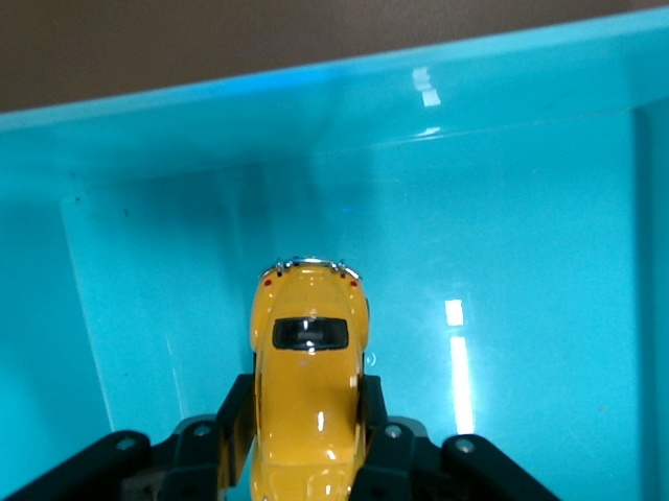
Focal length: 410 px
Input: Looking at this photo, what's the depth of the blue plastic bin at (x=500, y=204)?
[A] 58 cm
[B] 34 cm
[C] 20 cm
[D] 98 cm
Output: C
